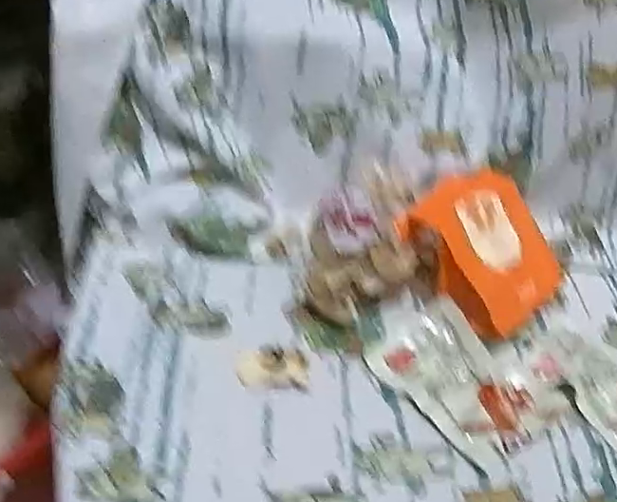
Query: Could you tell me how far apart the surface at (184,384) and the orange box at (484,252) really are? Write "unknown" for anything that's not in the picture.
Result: The distance of the surface at (184,384) from the orange box at (484,252) is about 0.209 m.
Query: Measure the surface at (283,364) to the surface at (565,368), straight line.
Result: The straight-line distance between the surface at (283,364) and the surface at (565,368) is 0.195 m.
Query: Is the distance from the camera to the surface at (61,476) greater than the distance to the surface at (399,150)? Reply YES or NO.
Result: NO.
